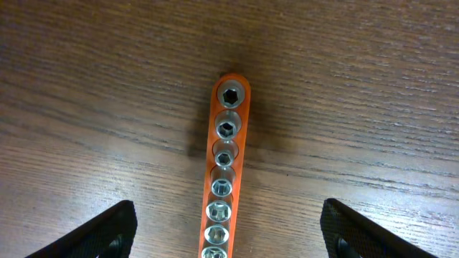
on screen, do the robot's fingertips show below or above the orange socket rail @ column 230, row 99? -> Below
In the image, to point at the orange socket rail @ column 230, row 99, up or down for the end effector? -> Up
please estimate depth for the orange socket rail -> Around 92mm
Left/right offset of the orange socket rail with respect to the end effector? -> Right by 1mm
